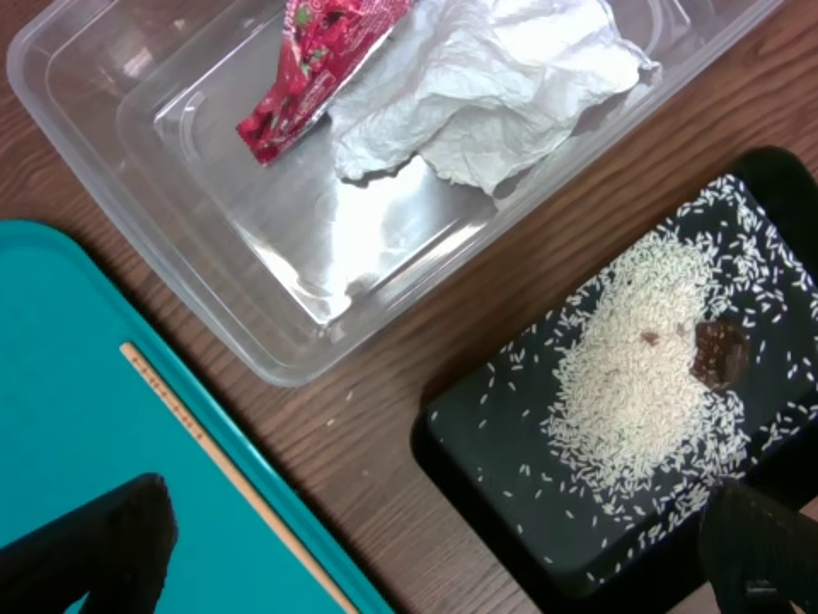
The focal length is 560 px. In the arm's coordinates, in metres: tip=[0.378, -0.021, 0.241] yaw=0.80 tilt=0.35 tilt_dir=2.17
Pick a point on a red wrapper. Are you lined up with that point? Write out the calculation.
Red wrapper: pixel (334, 28)
Spot straight below the gripper: (408, 326)
Error right in the image ≈ -0.039 m
Error up in the image ≈ 0.160 m
Image right, in the arm's axes = (cos(yaw), sin(yaw)) = (cos(0.80), sin(0.80)) = (0.697, 0.717)
Image up, in the arm's axes = (-sin(yaw), cos(yaw)) = (-0.717, 0.697)
Move = error right · image right + error up · image up = -0.039 · (0.697, 0.717) + 0.160 · (-0.717, 0.697) = (-0.142, 0.084) m
Goal = tip + move = (0.378, -0.021) + (-0.142, 0.084) = (0.236, 0.063) m
Length of the move = √((-0.142)² + 0.084²) = 0.165 m
Lined up (within 0.02 m)? 0.165 ≥ 0.02, so no
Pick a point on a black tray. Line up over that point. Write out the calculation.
Black tray: pixel (801, 466)
Spot straight below the gripper: (408, 326)
Error right in the image ≈ 0.248 m
Error up in the image ≈ -0.088 m
Image right, in the arm's axes = (cos(yaw), sin(yaw)) = (cos(0.80), sin(0.80)) = (0.697, 0.717)
Image up, in the arm's axes = (-sin(yaw), cos(yaw)) = (-0.717, 0.697)
Move = error right · image right + error up · image up = 0.248 · (0.697, 0.717) + (-0.088) · (-0.717, 0.697) = (0.236, 0.116) m
Goal = tip + move = (0.378, -0.021) + (0.236, 0.116) = (0.614, 0.095) m
Length of the move = √(0.236² + 0.116²) = 0.263 m
Lined up to begin with (within 0.02 m)? 0.263 ≥ 0.02, so no
